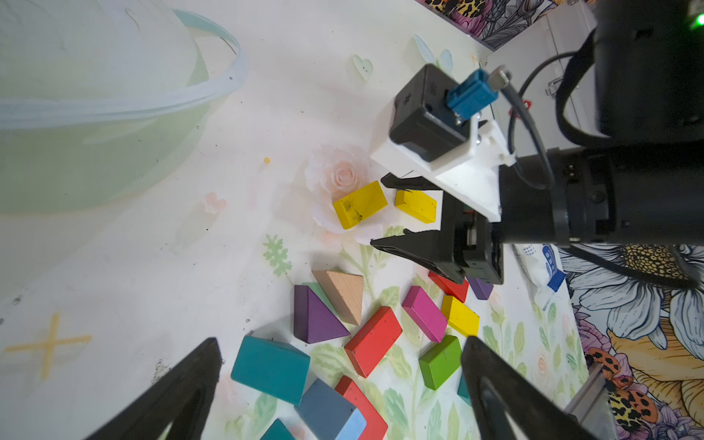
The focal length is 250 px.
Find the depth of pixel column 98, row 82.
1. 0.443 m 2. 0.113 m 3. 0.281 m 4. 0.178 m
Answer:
4.
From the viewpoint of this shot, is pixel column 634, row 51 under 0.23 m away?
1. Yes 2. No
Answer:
1.
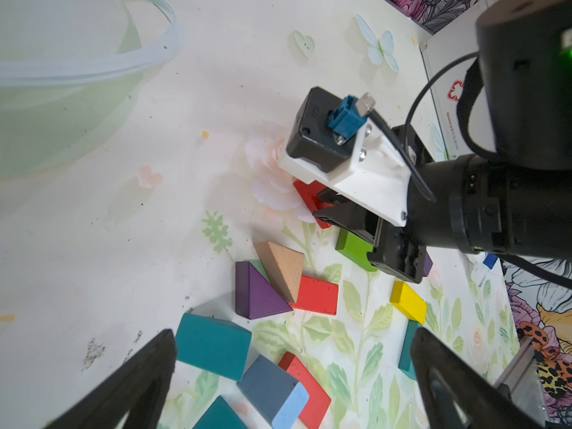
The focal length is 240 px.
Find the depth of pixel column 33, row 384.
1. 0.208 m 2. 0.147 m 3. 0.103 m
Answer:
2.
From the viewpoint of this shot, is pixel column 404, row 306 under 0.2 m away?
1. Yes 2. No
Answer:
2.
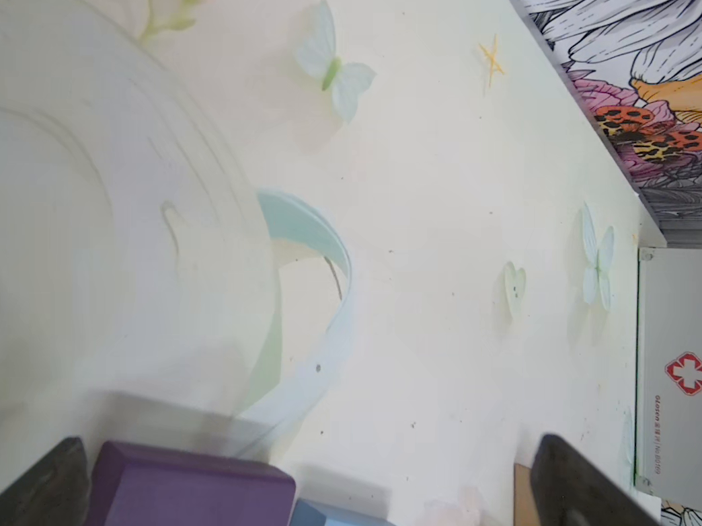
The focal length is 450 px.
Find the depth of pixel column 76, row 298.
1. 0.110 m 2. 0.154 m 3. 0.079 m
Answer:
1.
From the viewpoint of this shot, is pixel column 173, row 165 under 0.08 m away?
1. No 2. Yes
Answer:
1.
